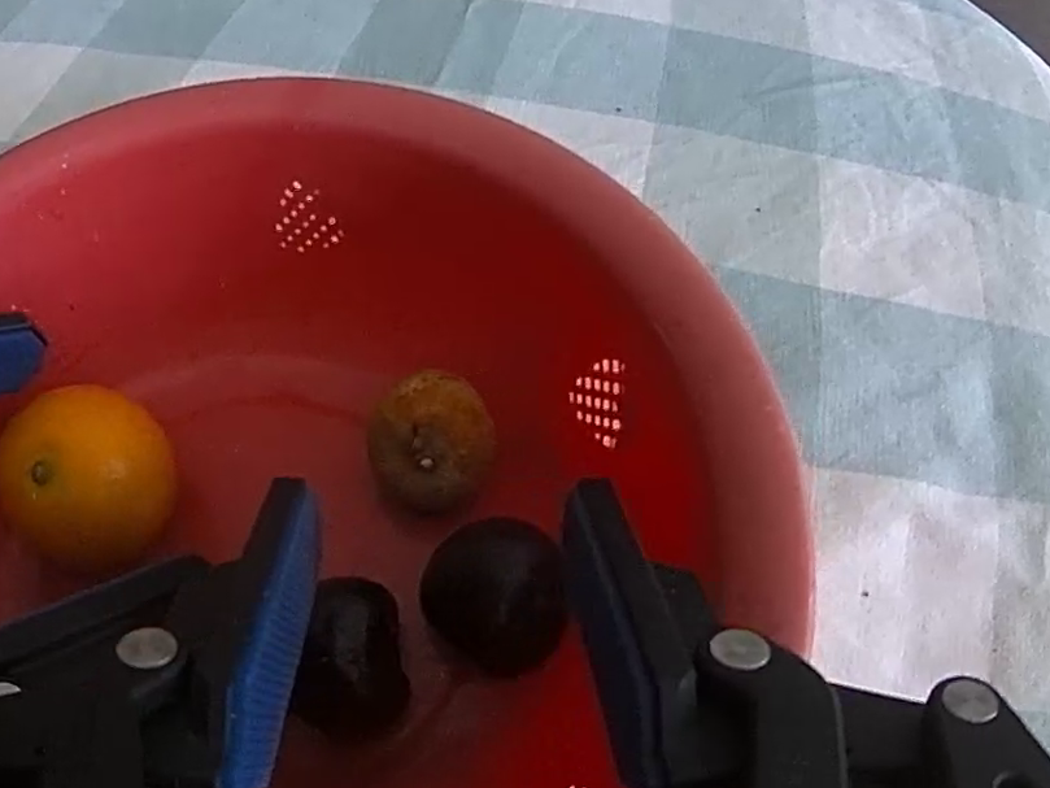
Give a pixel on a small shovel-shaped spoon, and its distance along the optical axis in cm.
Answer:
I can't tell, because I don't see any small shovel-shaped spoon.
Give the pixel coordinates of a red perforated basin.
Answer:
(758,384)
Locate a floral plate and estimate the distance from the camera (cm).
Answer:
I can't tell, because I don't see any floral plate.
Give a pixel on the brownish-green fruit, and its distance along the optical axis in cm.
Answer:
(431,439), 15 cm
